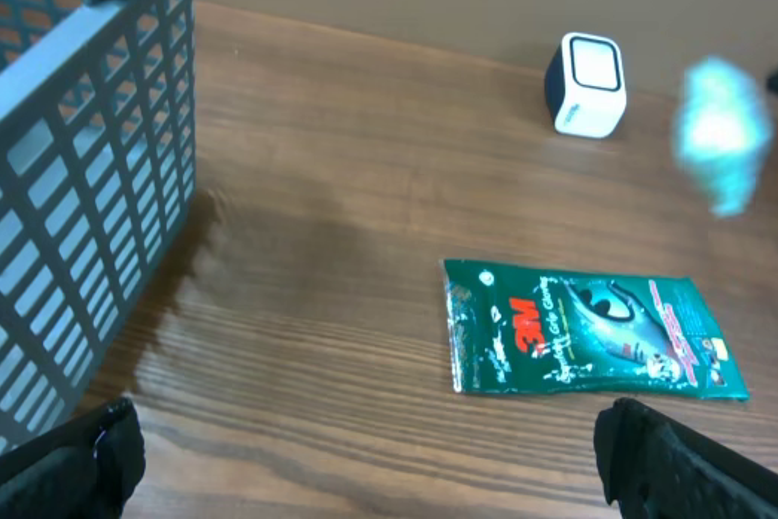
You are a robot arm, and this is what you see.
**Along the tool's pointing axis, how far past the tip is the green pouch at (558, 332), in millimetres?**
312

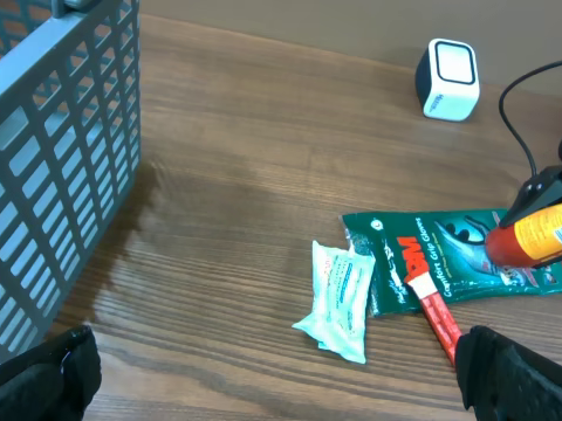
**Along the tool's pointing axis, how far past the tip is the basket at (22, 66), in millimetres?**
129

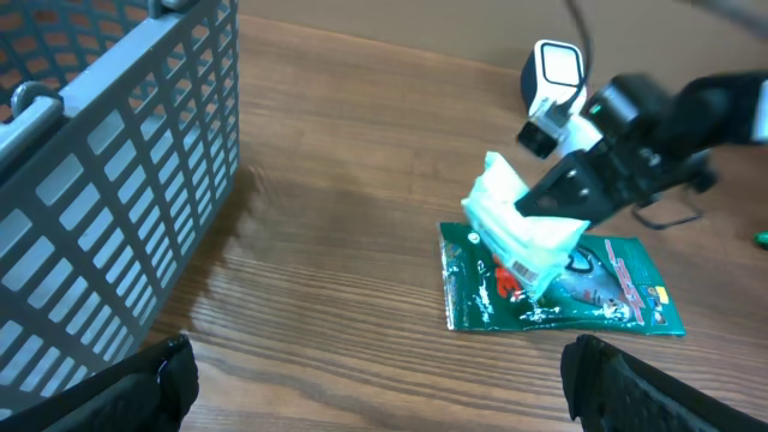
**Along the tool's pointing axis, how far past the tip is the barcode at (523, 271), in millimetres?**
231

